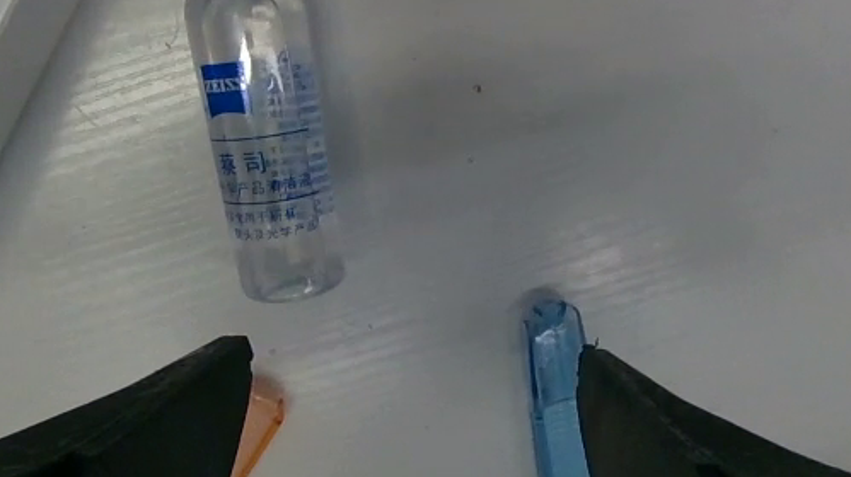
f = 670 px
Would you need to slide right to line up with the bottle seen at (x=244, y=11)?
No

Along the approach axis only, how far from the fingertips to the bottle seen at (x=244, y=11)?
7.7 centimeters

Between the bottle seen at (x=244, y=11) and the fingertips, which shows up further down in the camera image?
The fingertips

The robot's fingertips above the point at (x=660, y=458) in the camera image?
Yes

